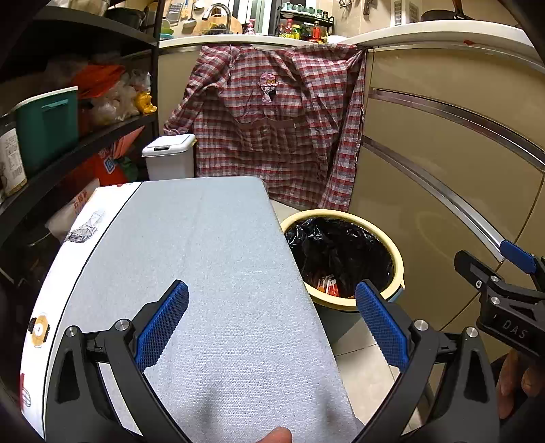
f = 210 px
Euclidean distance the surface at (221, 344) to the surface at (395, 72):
71.4 cm
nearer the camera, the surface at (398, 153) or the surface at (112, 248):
the surface at (112, 248)
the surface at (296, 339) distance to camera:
21.8 cm
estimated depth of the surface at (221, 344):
20.5 cm
